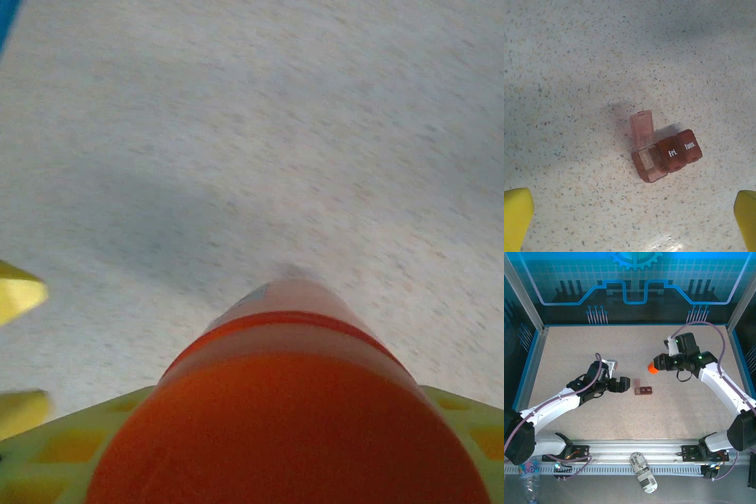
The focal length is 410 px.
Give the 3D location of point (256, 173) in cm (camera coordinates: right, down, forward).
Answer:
(0.5, -6.8, 35.8)

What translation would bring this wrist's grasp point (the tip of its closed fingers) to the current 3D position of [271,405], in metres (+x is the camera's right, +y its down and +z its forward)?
(-0.005, -0.016, -0.040)

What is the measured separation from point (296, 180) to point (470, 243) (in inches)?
5.60

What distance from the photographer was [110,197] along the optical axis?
437mm

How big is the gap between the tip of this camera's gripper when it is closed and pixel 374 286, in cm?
21.4

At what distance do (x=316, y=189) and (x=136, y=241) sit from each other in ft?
0.613

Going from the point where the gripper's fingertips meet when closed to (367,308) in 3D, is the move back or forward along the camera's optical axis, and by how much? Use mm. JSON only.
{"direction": "forward", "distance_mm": 197}

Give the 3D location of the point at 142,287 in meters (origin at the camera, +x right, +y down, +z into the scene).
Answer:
(-0.102, 0.034, 0.391)

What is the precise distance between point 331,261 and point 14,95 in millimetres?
499

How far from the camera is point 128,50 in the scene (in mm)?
475

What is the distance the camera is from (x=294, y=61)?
14.34 inches

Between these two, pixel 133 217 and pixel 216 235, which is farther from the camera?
pixel 133 217

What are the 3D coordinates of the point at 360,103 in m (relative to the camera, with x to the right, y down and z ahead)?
(0.087, -0.119, 0.325)

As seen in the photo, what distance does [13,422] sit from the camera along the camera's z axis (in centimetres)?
18.0

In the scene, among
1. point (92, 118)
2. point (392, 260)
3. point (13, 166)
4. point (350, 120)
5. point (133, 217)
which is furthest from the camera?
point (13, 166)

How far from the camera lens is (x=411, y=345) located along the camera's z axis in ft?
0.886

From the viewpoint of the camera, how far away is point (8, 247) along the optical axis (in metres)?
0.499

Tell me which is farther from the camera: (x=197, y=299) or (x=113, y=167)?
(x=113, y=167)

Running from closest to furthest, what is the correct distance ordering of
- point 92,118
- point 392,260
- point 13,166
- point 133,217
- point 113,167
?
point 392,260 → point 133,217 → point 113,167 → point 92,118 → point 13,166

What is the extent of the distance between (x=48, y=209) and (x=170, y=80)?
0.659ft

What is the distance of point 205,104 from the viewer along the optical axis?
1.323 ft

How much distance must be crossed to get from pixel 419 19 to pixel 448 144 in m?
0.112

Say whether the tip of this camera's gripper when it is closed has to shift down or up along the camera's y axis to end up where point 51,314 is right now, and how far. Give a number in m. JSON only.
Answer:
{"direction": "down", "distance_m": 0.030}

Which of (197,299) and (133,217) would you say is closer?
(197,299)

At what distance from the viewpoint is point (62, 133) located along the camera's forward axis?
49.7cm

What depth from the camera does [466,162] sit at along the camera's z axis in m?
0.277

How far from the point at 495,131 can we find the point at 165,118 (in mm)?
302
